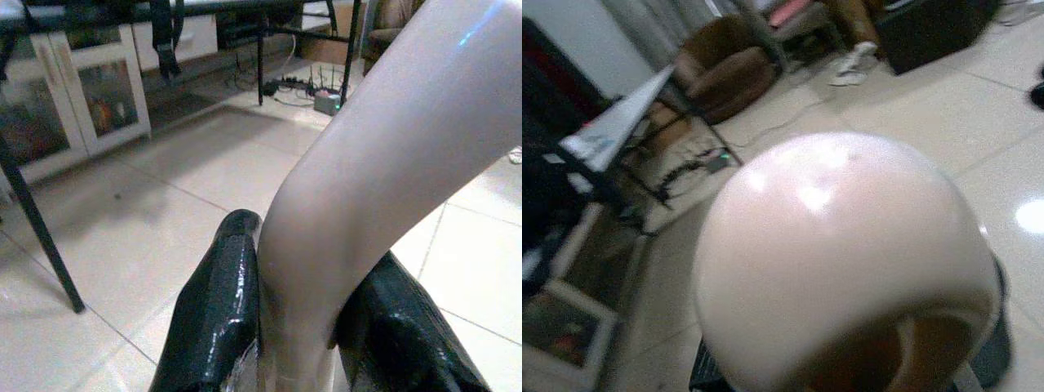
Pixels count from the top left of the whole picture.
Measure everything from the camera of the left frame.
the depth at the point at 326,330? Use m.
About 0.068 m
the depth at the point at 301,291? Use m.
About 0.063 m
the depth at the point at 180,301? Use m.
About 0.060 m
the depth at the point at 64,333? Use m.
About 0.781 m
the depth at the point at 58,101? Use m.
About 1.169 m
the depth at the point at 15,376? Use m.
About 0.708 m
